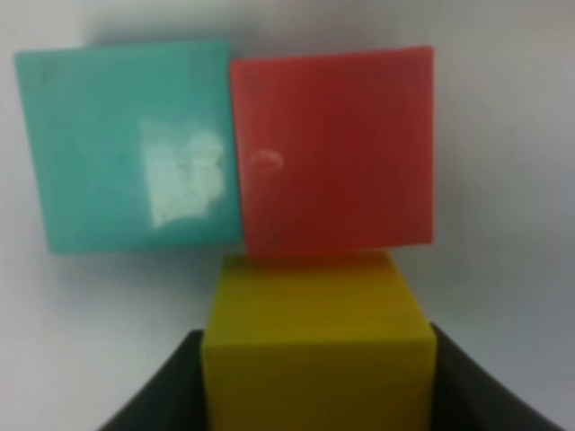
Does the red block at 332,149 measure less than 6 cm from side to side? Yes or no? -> Yes
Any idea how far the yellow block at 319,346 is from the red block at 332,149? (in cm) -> Close to 3.8 cm.
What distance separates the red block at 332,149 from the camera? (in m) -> 0.106 m from the camera.
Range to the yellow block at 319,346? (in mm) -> 96 mm or so.
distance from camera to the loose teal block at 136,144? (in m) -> Maybe 0.109 m.
